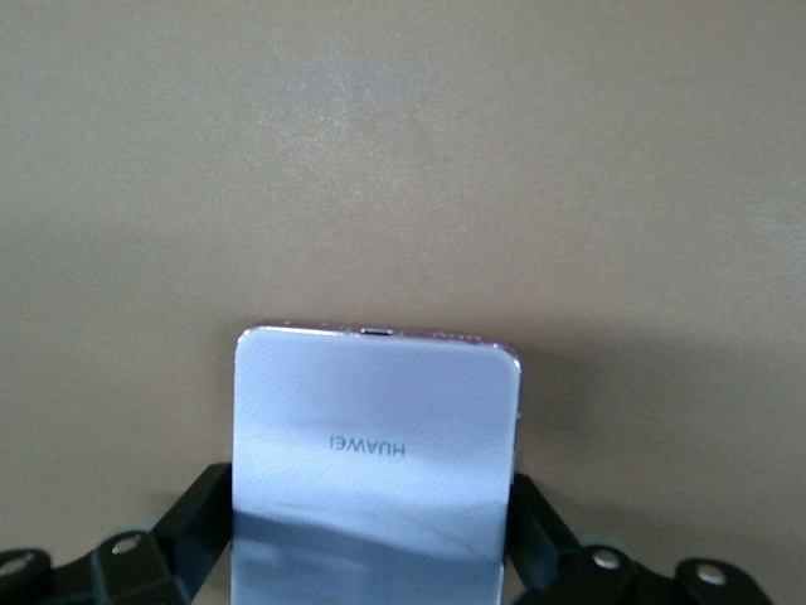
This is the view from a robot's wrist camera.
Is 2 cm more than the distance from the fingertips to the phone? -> nope
